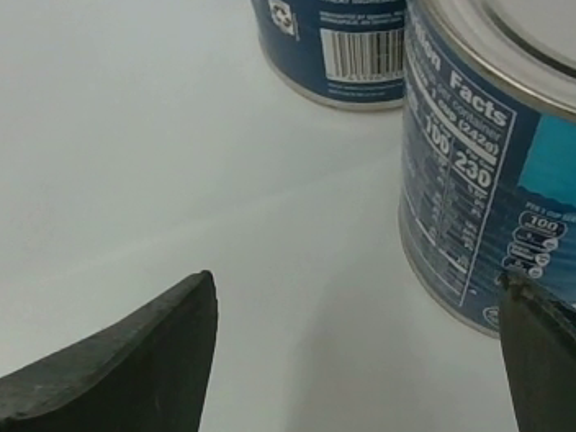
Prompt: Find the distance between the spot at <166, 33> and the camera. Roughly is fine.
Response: 25 cm or so.

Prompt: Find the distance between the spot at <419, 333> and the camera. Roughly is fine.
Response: 19 cm or so.

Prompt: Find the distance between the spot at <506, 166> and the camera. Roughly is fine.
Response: 11 cm or so.

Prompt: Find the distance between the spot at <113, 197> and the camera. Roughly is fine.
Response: 22 cm or so.

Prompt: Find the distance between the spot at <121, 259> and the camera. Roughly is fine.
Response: 21 cm or so.

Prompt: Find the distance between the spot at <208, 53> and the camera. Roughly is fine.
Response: 25 cm or so.

